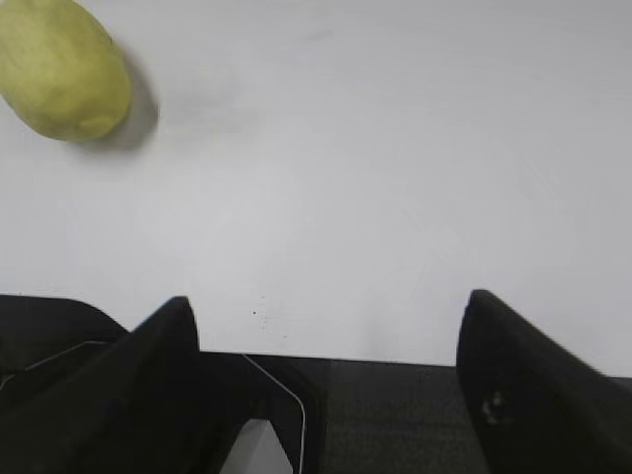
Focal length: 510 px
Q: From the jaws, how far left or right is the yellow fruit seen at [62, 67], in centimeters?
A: left 12.4
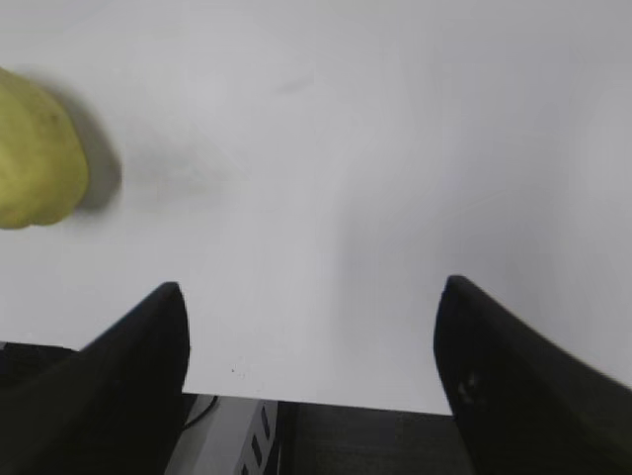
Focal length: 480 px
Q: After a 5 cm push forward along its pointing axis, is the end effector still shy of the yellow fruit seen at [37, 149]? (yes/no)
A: yes
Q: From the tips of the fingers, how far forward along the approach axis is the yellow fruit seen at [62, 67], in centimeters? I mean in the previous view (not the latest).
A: 15.9
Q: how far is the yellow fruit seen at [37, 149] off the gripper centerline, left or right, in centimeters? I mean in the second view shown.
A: left 12.3
